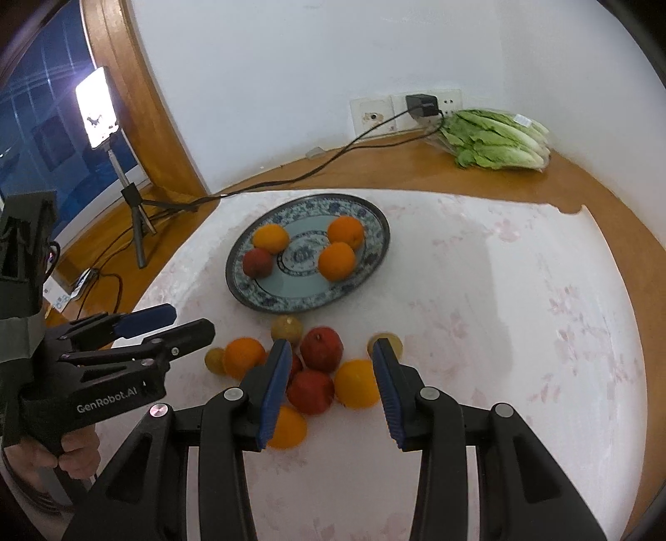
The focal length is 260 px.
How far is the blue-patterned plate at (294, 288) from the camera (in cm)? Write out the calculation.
Actual span ≈ 17.3 cm
Opposite edges: (229, 288), (385, 218)
Apparent span = √((385 - 229)² + (288 - 218)²) = 171 px
Depth = focal length × actual span / apparent span = 260 × 17.3 / 171 = 26.3 cm
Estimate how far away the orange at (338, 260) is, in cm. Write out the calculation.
Actual span ≈ 3.4 cm
Opposite edges: (323, 276), (351, 248)
Apparent span = √((351 - 323)² + (276 - 248)²) = 40 px
Depth = focal length × actual span / apparent span = 260 × 3.4 / 40 = 22.1 cm
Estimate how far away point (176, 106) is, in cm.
32.7
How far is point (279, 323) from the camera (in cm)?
19.6
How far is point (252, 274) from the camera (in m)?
0.25
